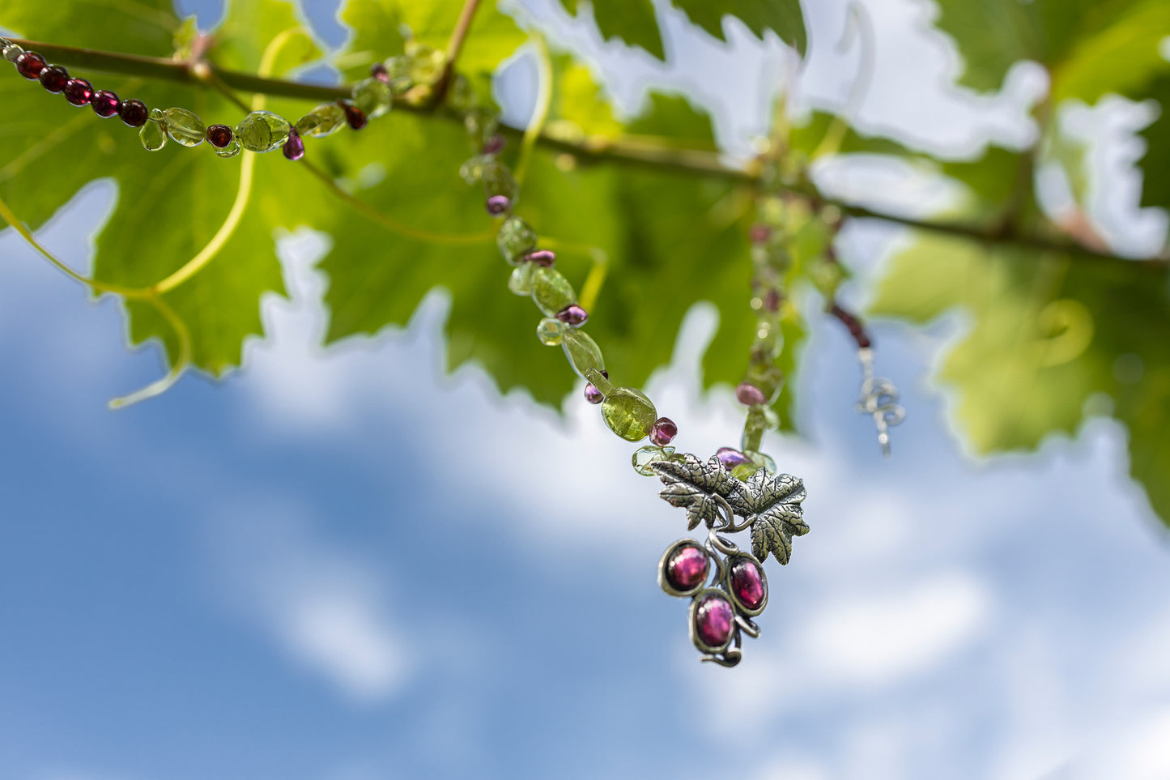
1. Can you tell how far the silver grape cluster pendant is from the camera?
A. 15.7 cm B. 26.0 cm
B
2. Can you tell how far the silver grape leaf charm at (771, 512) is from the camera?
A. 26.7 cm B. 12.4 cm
A
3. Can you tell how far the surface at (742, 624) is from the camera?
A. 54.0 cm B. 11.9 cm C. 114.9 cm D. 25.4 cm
D
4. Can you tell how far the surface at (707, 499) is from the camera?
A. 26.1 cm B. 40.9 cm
A
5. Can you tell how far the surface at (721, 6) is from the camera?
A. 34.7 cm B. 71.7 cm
A
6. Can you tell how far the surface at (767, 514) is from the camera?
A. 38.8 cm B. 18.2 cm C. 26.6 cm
C
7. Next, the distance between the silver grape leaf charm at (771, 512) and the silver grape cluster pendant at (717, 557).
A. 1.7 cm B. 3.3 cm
A
